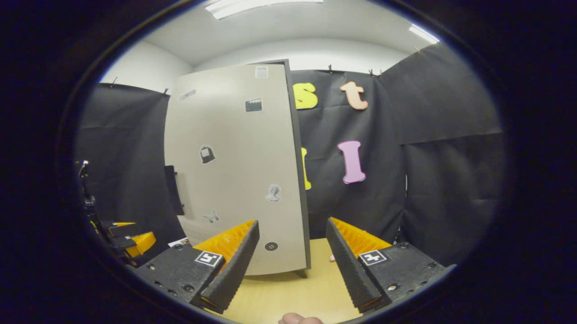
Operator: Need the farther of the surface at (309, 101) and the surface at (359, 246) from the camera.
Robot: surface at (309, 101)
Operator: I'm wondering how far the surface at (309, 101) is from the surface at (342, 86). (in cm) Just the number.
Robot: 30.3
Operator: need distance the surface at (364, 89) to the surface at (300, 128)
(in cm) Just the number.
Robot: 61.7
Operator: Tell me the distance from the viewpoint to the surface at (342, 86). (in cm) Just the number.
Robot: 86.4
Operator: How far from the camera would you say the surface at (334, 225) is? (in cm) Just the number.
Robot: 12.7
